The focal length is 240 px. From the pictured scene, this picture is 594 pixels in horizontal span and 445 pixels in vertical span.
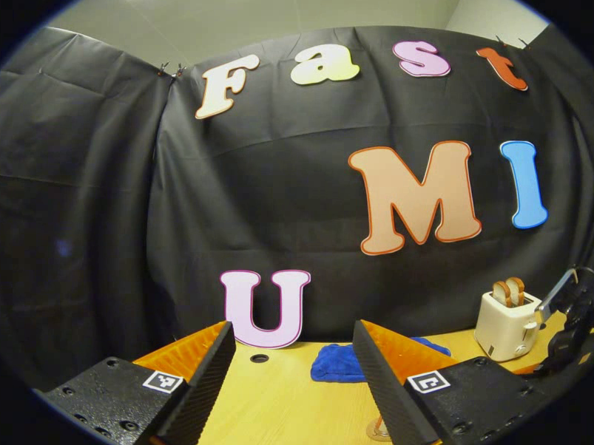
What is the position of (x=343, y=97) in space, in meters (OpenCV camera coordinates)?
(0.144, -0.440, 0.627)

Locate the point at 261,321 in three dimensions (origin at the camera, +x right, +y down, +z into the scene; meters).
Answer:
(-0.112, 0.354, 0.681)

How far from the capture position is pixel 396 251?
568mm

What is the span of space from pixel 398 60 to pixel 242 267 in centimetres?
95.6

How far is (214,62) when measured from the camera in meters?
0.752

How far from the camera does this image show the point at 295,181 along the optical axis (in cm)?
64.5

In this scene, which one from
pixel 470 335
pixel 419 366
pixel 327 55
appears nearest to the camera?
pixel 419 366

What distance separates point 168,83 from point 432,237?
124.9 centimetres

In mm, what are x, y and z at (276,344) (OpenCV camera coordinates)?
(-61, 409, 614)

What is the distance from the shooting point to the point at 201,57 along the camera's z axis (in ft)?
2.641

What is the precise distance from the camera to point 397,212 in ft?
1.817

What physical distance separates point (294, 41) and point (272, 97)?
1.157 ft

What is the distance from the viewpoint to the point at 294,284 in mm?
637

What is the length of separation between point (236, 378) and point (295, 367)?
15.6cm

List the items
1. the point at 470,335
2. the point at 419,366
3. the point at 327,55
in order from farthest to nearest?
the point at 327,55 → the point at 470,335 → the point at 419,366

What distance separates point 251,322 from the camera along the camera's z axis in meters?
0.645

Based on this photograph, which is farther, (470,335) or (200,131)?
(200,131)

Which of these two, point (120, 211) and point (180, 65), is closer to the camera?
point (120, 211)

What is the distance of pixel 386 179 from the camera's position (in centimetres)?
55.7

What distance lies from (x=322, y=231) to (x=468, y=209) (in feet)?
1.371

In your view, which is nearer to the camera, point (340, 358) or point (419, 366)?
point (419, 366)

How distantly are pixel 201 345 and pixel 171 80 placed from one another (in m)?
1.209

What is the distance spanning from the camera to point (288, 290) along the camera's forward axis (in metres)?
0.638
